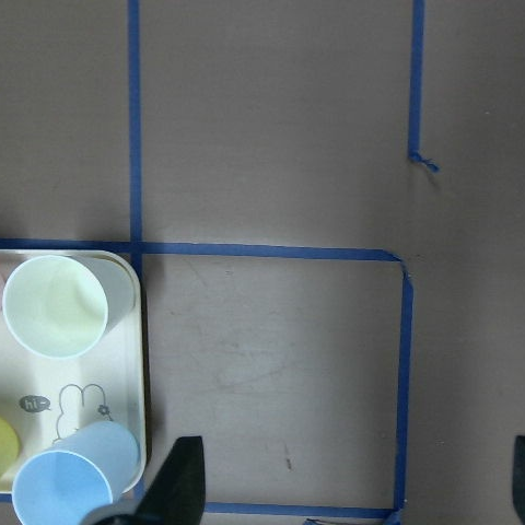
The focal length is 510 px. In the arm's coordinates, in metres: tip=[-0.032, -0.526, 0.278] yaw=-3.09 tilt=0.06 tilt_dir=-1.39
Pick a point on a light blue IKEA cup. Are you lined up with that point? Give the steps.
Light blue IKEA cup: pixel (84, 473)
Where the gripper would land: (343, 310)
Offset right in the image ≈ -0.233 m
Offset up in the image ≈ -0.139 m
Image right, in the arm's axes = (cos(yaw), sin(yaw)) = (cos(-3.09), sin(-3.09)) = (-0.999, -0.052)
Image up, in the arm's axes = (-sin(yaw), cos(yaw)) = (0.052, -0.999)
Move = offset right × image right + offset up × image up = -0.233 × (-0.999, -0.052) + (-0.139) × (0.052, -0.999) = (0.226, 0.151) m
Target = tip + move = (-0.032, -0.526) + (0.226, 0.151) = (0.194, -0.375) m
Length of the move = √(0.226² + 0.151²) = 0.272 m
Lined up (within 0.02 m)? 0.272 ≥ 0.02, so no
